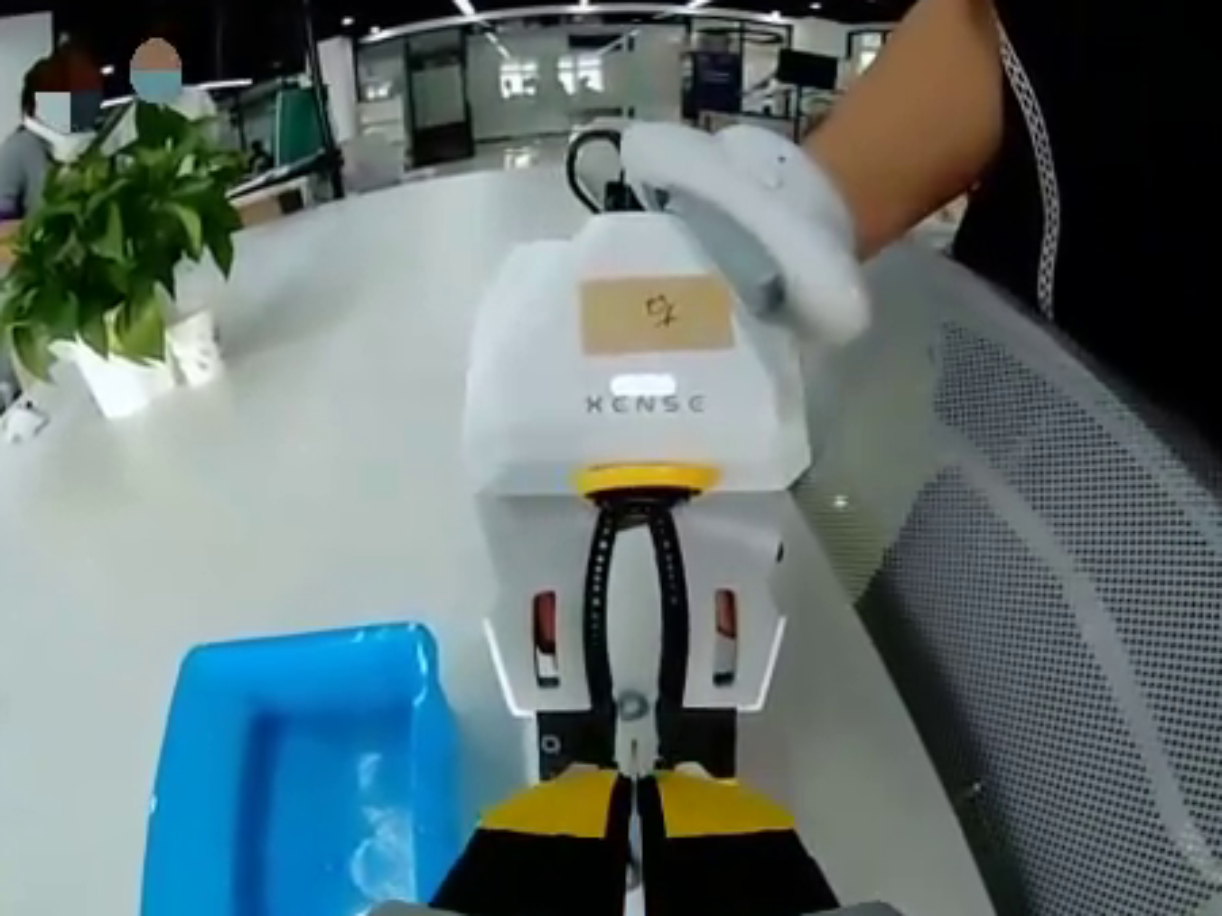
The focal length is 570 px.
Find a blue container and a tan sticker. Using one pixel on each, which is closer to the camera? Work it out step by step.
Blue container: pixel (304, 798), depth ≈ 19.3 cm
Tan sticker: pixel (629, 315), depth ≈ 9.2 cm
Depths: 9.2 < 19.3
Closer to the camera: tan sticker
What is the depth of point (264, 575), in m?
0.290
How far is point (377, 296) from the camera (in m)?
0.625
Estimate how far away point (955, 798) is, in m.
0.216
